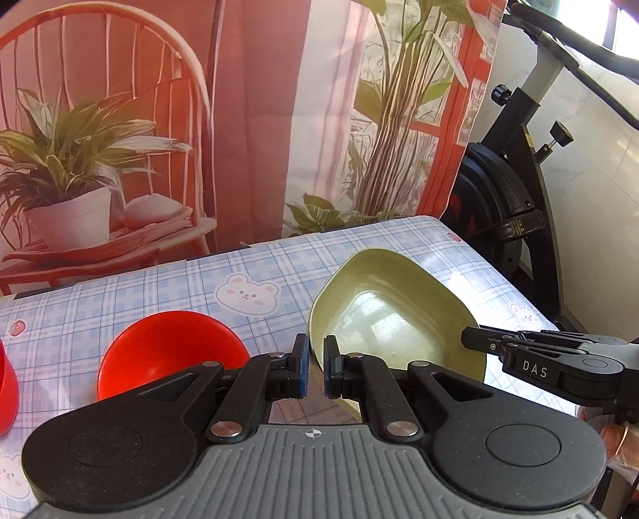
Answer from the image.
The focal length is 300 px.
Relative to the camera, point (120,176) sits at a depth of 298 mm.
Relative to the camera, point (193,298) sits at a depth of 274 mm.
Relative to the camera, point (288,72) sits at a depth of 302 mm.
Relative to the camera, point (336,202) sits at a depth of 491 mm.
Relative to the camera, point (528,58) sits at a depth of 404 mm.
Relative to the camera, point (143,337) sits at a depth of 192 mm.
